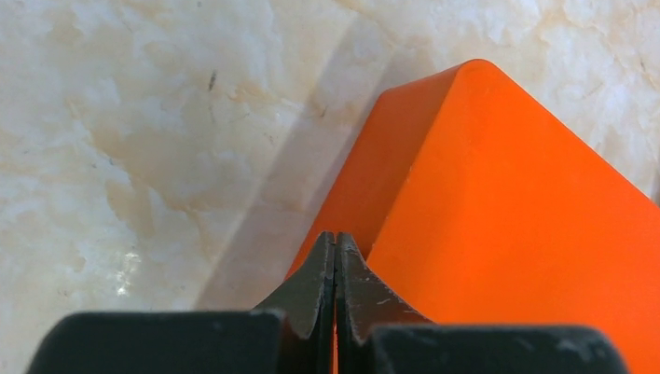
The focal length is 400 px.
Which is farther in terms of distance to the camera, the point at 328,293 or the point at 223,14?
the point at 223,14

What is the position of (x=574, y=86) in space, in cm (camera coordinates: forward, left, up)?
(27.9, -17.2, 7.1)

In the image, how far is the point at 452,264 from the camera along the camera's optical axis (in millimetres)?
159

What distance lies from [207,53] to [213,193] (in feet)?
0.209

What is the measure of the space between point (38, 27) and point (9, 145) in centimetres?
4.7

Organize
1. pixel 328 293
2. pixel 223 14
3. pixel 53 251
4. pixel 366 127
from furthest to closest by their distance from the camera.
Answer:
pixel 366 127 → pixel 223 14 → pixel 53 251 → pixel 328 293

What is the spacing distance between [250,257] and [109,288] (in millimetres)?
61

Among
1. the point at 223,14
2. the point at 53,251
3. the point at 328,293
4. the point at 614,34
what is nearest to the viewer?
the point at 328,293

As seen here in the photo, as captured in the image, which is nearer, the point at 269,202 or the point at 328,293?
the point at 328,293

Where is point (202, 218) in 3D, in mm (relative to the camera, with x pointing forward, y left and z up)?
(186, 58, -15)

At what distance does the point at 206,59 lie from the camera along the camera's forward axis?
183 millimetres

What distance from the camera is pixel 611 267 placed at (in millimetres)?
192

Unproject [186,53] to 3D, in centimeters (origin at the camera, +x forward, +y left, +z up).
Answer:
(18.0, 6.4, 5.9)

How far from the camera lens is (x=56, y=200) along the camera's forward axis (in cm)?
16.3

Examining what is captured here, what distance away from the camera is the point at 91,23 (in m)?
0.165

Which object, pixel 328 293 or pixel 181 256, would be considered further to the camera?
pixel 181 256

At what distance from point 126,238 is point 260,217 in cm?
5.9

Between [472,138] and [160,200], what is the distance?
0.445ft

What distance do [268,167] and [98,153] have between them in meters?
0.072

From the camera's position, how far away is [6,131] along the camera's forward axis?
156 millimetres

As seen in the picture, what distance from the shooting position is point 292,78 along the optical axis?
199 mm

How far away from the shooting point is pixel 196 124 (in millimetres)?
183

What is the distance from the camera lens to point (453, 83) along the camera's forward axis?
0.523ft
